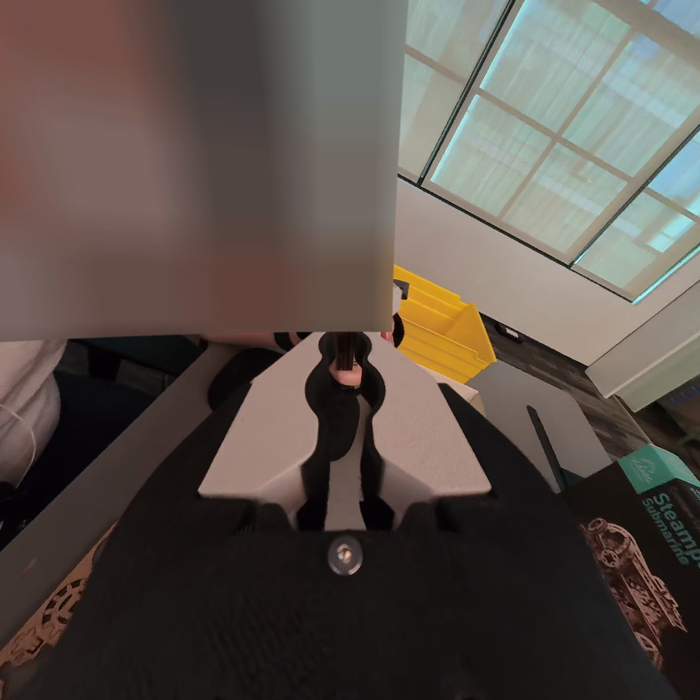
**Question:** From where this photo was taken, how far away is the dark kit box at pixel column 644, row 560 in m? A rough figure will do.
**Answer:** 0.3 m.

**Question:** depth from camera for the cut wooden sheet at pixel column 41, row 613
Measure in m. A rough figure will do.
**Answer:** 0.2 m.

**Question:** Tell me the distance from the viewpoint to the point at column 586, row 413. Measure in m. A rough figure will do.
**Answer:** 2.4 m.

**Question:** Compute the depth of the point at column 46, row 377 in camera coordinates. Measure in m. A rough figure will do.
**Answer:** 0.3 m.

**Question:** Quick one: the point at column 543, row 325 or the point at column 655, row 148, which is farther out from the camera?
**Answer:** The point at column 543, row 325.

